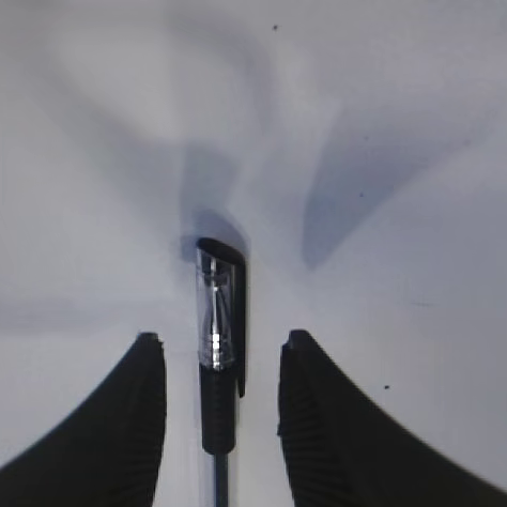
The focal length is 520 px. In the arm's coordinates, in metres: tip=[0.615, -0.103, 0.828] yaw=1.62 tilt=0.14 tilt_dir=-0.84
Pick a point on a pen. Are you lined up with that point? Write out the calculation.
Pen: at (221, 320)
Spot straight below the gripper: (226, 296)
Offset right in the picture ≈ 0.000 m
Offset up in the picture ≈ -0.007 m
Picture right, in the arm's axes = (cos(yaw), sin(yaw)) = (cos(1.62), sin(1.62)) = (-0.049, 0.999)
Picture up, in the arm's axes = (-sin(yaw), cos(yaw)) = (-0.999, -0.049)
Move = offset right · picture right + offset up · picture up = 0.000 · (-0.049, 0.999) + (-0.007) · (-0.999, -0.049) = (0.007, 0.000) m
Target = tip + move = (0.615, -0.103) + (0.007, 0.000) = (0.622, -0.103) m
Length of the move = √(0.007² + 0.000²) = 0.007 m
Lined up (within 0.02 m)? 0.007 < 0.02, so yes
